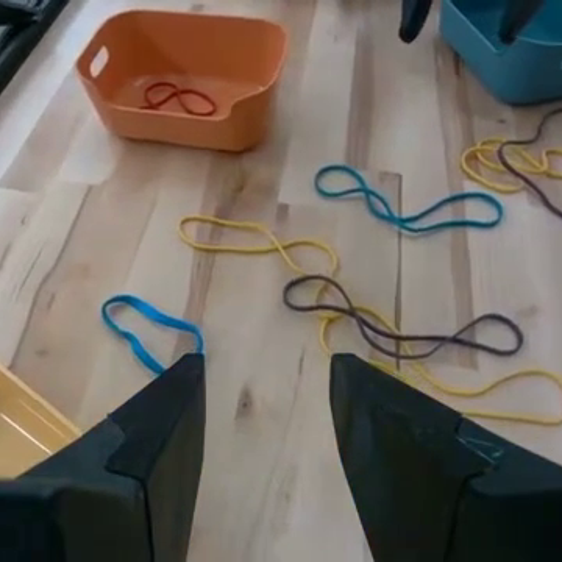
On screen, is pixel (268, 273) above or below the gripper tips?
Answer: above
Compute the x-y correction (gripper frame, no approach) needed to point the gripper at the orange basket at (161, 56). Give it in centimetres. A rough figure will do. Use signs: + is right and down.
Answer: -7, -9
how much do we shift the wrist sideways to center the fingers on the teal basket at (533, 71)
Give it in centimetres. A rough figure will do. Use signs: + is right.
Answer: 23
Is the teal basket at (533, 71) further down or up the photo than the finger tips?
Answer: up
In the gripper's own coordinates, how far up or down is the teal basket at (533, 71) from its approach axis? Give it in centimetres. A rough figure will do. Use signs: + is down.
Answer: -8
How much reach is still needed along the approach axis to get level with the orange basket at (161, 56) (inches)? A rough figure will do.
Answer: 15
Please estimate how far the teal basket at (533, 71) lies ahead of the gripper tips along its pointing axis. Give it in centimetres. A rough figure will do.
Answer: 32
